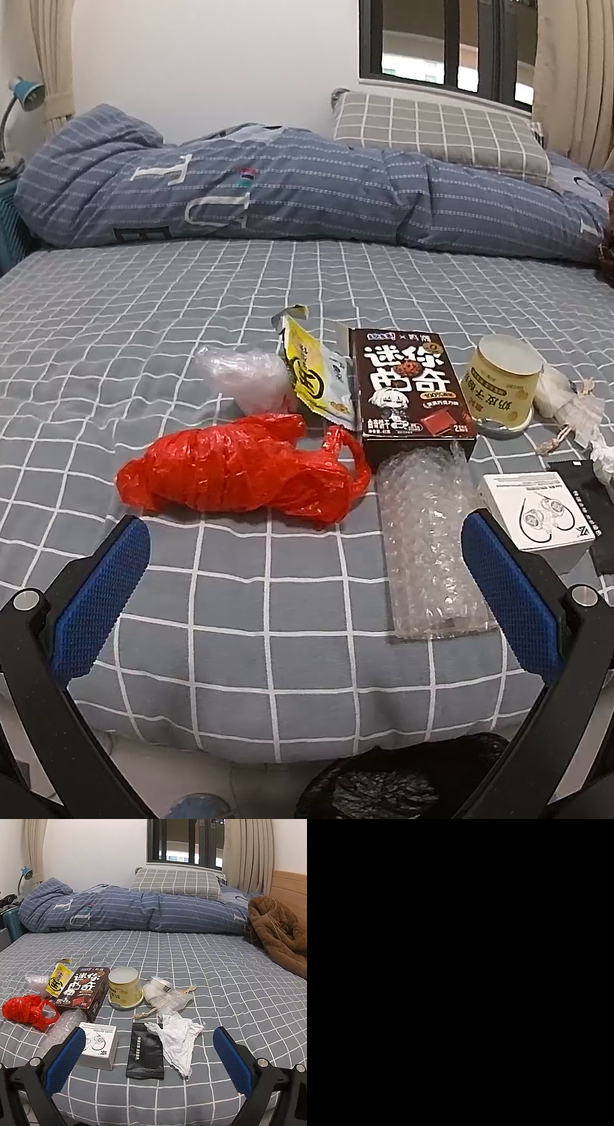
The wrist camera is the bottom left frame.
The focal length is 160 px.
How wide do my fingers need to spread to hold the yellow tub at (125, 985) in cm?
7.2 cm
Length of the straight line joining the folded duvet at (121, 914) and the black pouch at (146, 1054) in cm?
74.3 cm
From the camera's point of view, is the folded duvet at (121, 914) or the white carton at (98, 1045) farther away?
The folded duvet
